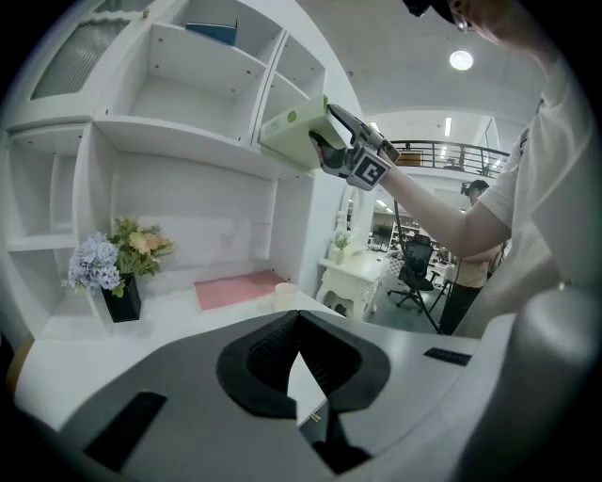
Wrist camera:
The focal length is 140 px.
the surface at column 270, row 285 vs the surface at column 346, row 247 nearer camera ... the surface at column 270, row 285
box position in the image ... column 296, row 131
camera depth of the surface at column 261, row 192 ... 0.67 m
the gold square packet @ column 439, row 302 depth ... gold square packet not visible
